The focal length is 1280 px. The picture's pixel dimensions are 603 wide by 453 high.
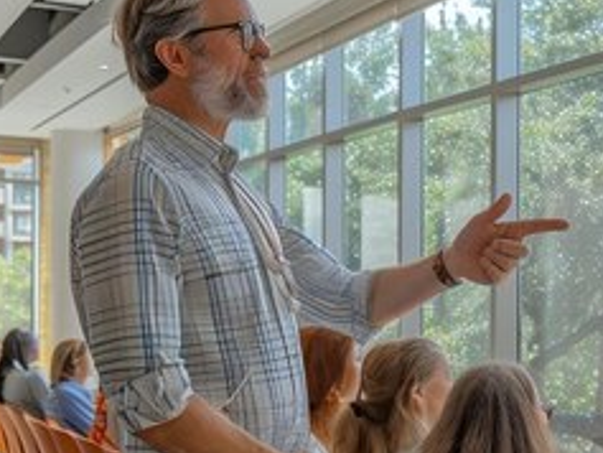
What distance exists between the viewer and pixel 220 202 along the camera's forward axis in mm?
1855

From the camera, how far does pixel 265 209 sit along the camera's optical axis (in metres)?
1.99

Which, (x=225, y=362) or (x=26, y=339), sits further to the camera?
(x=26, y=339)

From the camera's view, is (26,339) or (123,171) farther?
(26,339)

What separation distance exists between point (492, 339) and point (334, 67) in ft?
8.99

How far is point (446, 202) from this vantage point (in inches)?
291

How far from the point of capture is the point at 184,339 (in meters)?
1.79

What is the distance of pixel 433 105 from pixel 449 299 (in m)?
1.11

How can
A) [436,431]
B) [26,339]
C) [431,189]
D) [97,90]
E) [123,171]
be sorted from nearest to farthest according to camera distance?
[123,171] → [436,431] → [431,189] → [26,339] → [97,90]

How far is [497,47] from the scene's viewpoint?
21.8 feet

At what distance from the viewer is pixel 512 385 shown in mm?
2784

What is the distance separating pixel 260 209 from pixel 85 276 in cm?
31

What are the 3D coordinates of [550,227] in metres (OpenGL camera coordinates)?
(0.40, 0.00, -2.06)

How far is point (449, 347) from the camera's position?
23.7ft

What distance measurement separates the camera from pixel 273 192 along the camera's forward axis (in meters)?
9.69

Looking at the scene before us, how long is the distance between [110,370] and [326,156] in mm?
7171

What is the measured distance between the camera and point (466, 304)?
7.04 meters

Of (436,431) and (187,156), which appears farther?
(436,431)

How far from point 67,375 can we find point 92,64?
2710 mm

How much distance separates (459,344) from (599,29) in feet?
6.71

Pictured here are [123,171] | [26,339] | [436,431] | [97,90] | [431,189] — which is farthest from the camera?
[97,90]

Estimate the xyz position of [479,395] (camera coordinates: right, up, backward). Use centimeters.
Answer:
(39, -37, -277)

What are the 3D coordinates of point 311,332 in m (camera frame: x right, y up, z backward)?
(0.03, -0.28, -3.43)
